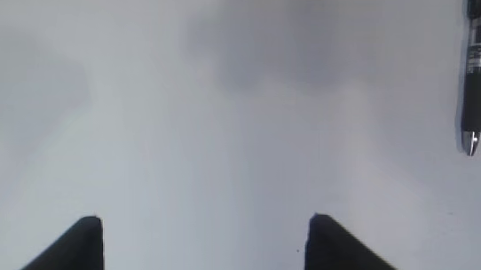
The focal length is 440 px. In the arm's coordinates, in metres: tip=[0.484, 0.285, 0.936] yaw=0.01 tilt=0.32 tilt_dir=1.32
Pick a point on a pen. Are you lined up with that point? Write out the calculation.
Pen: at (468, 119)
Where the gripper would land: (181, 167)
Offset right in the picture ~ 0.188 m
Offset up in the picture ~ 0.031 m
Picture right, in the arm's axes = (cos(yaw), sin(yaw)) = (cos(0.01), sin(0.01)) = (1.000, 0.010)
Picture up, in the arm's axes = (-sin(yaw), cos(yaw)) = (-0.010, 1.000)
Move = offset right * picture right + offset up * picture up = 0.188 * (1.000, 0.010) + 0.031 * (-0.010, 1.000) = (0.188, 0.033) m
Target = tip + move = (0.484, 0.285) + (0.188, 0.033) = (0.672, 0.318) m
Distance to move = sqrt(0.188**2 + 0.033**2) = 0.191 m
Lined up (within 0.02 m)? 0.191 >= 0.02, so no
